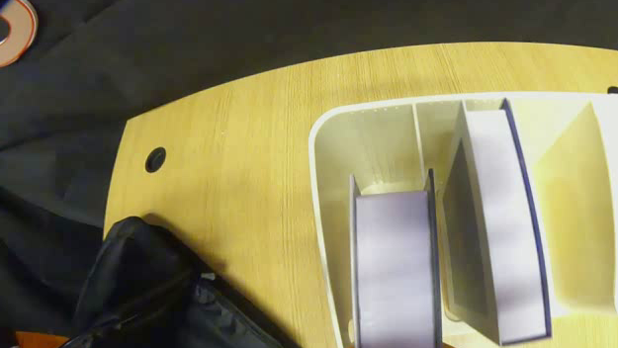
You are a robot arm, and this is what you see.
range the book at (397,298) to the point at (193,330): 0.380 metres.
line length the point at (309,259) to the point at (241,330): 0.144 metres.
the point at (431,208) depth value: 0.137 metres.
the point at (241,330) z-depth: 0.356 metres.
